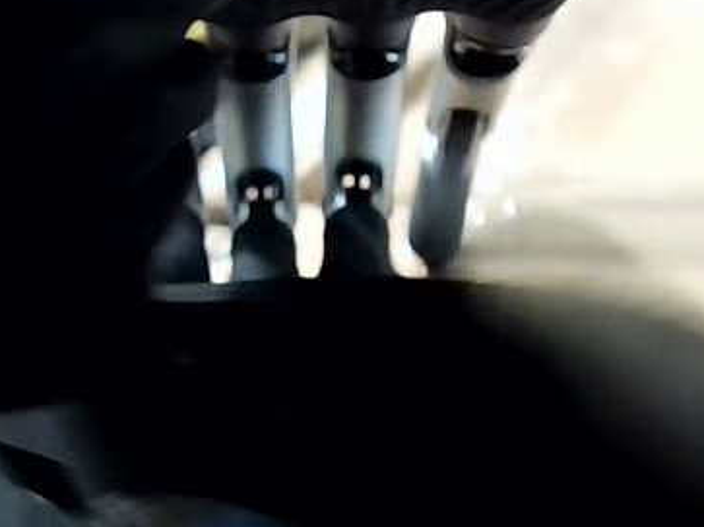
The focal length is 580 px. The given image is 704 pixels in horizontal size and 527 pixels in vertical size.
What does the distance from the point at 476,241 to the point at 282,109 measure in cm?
5.9

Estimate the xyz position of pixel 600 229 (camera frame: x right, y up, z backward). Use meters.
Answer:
(0.064, 0.009, -0.165)

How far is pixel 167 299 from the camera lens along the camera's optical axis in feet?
0.264

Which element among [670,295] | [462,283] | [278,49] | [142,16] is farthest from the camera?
[670,295]

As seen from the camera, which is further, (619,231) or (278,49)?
(619,231)

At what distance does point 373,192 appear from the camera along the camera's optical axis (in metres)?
0.140

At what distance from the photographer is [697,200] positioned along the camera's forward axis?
6.36 inches

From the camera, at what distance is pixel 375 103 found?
0.130 meters

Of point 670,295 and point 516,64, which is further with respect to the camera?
point 670,295

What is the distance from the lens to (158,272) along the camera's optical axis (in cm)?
7.9

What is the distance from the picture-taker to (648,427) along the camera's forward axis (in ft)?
0.189

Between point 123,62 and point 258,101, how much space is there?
0.224 feet

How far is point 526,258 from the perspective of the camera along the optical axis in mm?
136

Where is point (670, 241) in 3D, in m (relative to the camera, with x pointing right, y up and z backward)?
(0.079, 0.006, -0.160)

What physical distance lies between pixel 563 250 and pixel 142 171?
10.3cm

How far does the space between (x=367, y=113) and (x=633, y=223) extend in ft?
0.266

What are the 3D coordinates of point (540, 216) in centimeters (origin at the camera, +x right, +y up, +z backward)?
(5.3, 1.4, -17.7)

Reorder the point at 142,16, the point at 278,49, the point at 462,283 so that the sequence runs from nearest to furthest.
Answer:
the point at 142,16 → the point at 462,283 → the point at 278,49

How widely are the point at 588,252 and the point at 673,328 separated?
0.260 feet

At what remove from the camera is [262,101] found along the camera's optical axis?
118mm

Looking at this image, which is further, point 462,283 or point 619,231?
point 619,231

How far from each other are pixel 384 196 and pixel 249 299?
72 mm

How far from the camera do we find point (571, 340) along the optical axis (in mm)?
64
